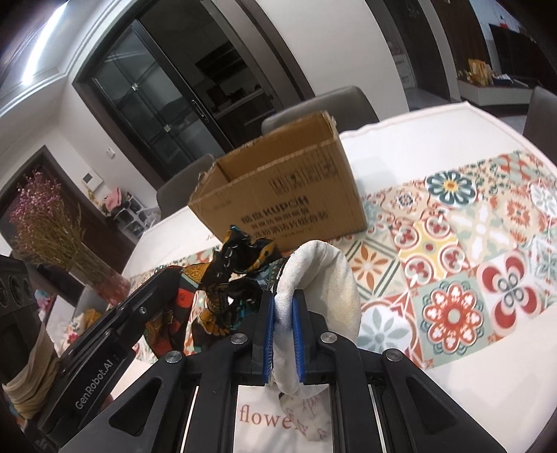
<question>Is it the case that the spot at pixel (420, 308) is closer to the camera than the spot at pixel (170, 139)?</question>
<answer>yes</answer>
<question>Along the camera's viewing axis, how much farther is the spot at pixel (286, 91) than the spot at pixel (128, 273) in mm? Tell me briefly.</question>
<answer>Approximately 561 mm.</answer>
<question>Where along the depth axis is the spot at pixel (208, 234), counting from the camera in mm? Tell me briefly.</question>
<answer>Maybe 542 mm.</answer>
